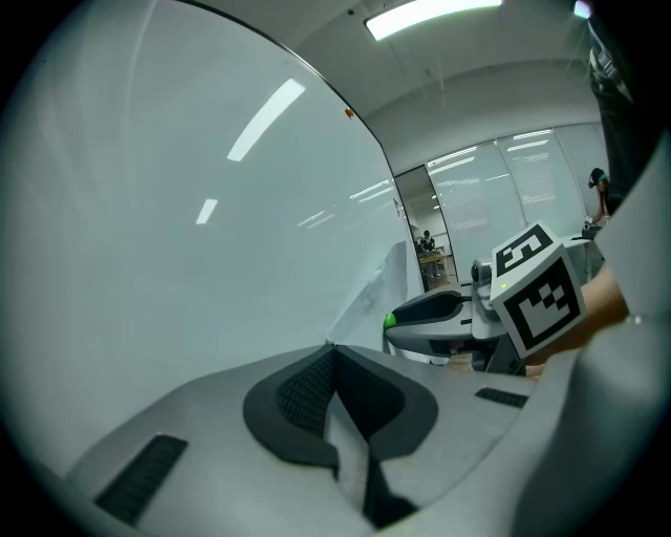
Q: Determine whether the spot at pixel (411, 280) is located at a distance greater than 7 inches from the camera. Answer yes or no.
A: yes
Q: Find the distance between the spot at pixel (368, 187) and the camera. In inches, please.
A: 10.3 inches.
Q: Which of these two is further from the camera: the spot at pixel (235, 305), the spot at pixel (296, 152)?
A: That's the spot at pixel (296, 152).
Q: How far is the spot at pixel (374, 172) from where the picture was taken in inches?
A: About 13.0 inches.
Q: Depth to the spot at pixel (239, 351), please. In inches, please.
A: Around 2.4 inches.
Q: Please tell me the depth of the spot at pixel (459, 174) as seen from the camera. In inches, please.
A: The spot at pixel (459, 174) sits about 70.1 inches away.
Q: Calculate the distance from the spot at pixel (411, 280) to the spot at pixel (374, 172). In inches, please.
A: Straight line: 11.3 inches.
